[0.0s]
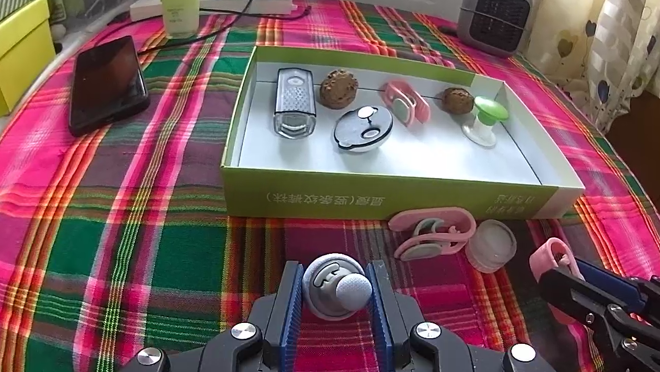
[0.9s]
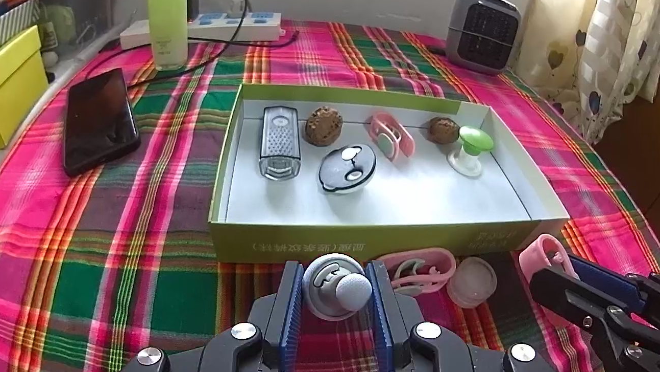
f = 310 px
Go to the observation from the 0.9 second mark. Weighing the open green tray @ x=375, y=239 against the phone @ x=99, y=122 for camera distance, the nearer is the open green tray.
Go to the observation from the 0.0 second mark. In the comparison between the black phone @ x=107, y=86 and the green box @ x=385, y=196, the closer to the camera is the green box.
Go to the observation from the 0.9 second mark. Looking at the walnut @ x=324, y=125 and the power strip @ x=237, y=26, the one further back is the power strip.
